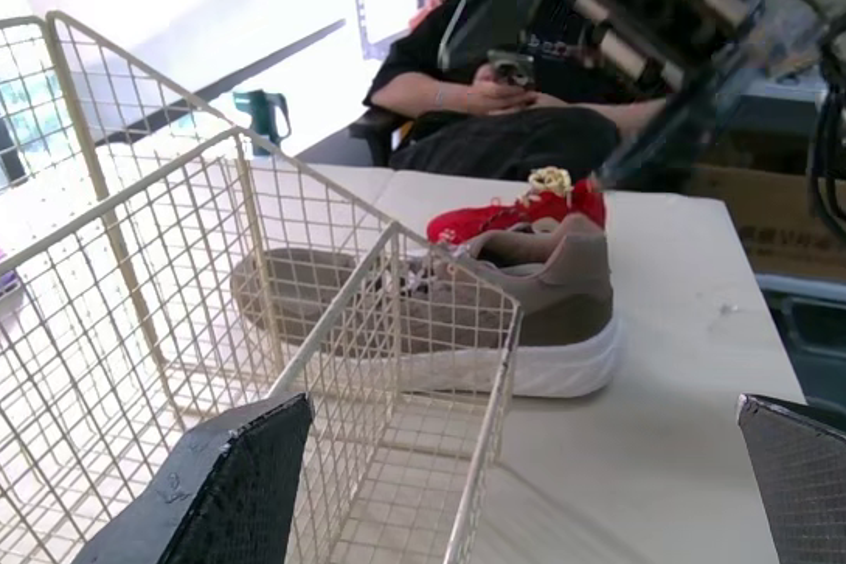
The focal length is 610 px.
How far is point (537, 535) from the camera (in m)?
0.322
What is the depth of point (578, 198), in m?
0.541
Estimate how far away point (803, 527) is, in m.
0.082
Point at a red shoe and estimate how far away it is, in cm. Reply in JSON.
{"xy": [551, 196], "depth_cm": 53.0}
